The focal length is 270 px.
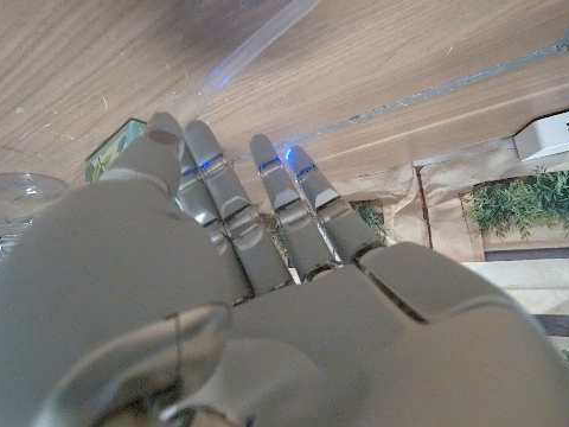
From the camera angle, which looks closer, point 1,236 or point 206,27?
point 206,27

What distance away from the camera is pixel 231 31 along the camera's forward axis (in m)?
0.168

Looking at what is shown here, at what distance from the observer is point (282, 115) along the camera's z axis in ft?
0.906

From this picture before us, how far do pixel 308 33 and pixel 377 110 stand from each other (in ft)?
0.493

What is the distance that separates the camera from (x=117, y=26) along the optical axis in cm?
15.1

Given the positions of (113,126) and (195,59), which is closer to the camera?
(195,59)

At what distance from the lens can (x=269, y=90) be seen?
23.3 centimetres

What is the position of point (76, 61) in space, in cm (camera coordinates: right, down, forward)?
(-13.4, -9.0, 16.7)

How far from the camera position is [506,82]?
297mm

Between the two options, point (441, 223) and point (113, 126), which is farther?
point (441, 223)

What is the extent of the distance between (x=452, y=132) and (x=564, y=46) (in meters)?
0.161

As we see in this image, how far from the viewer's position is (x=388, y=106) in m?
0.298

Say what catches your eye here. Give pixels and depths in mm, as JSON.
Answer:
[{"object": "pipette", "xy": [257, 46], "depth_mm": 184}]

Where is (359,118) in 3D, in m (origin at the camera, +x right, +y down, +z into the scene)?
(0.086, -0.101, 0.312)

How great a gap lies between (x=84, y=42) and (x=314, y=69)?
0.513ft

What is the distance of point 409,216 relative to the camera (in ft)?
1.683

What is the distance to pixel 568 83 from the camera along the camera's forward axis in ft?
1.070

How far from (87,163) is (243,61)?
0.693 feet
